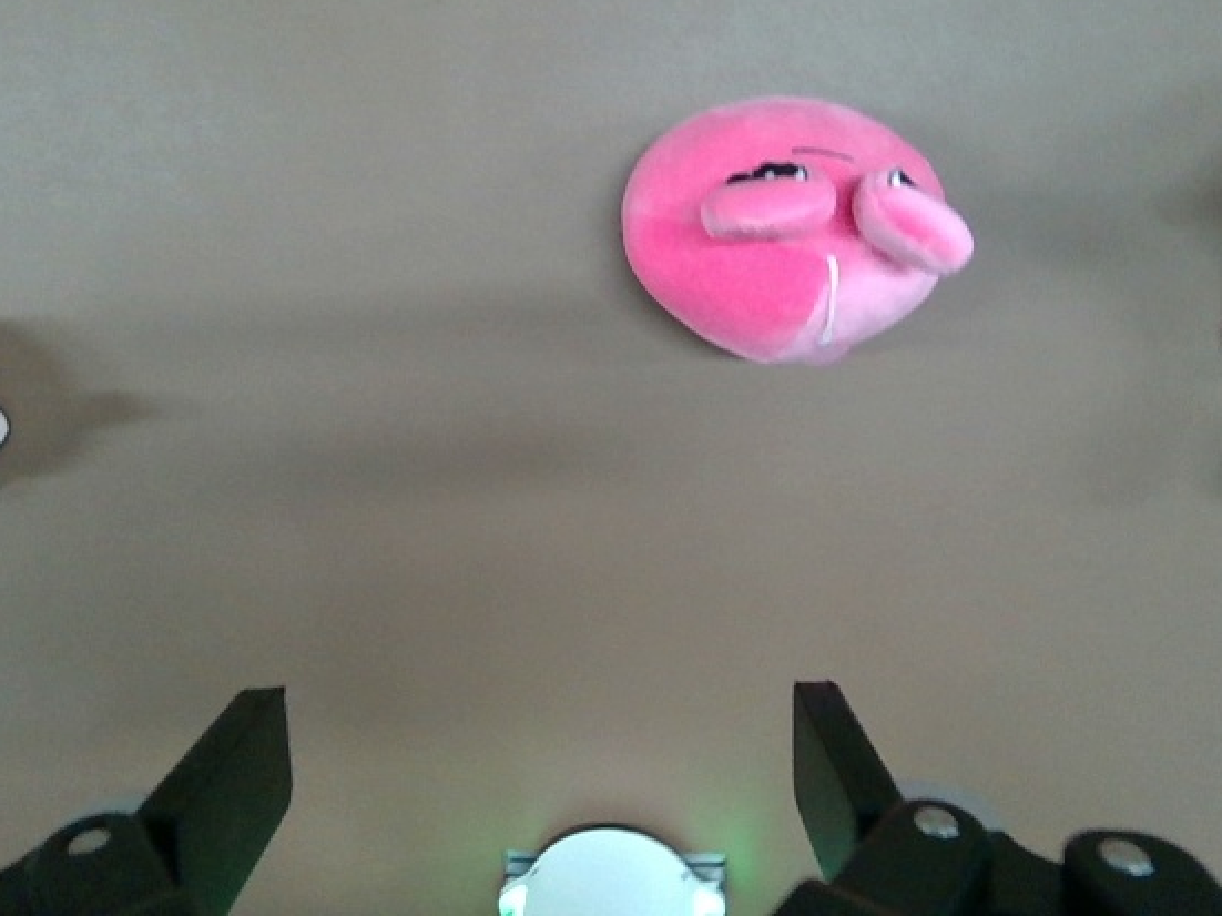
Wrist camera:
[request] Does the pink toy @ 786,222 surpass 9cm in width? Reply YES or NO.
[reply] YES
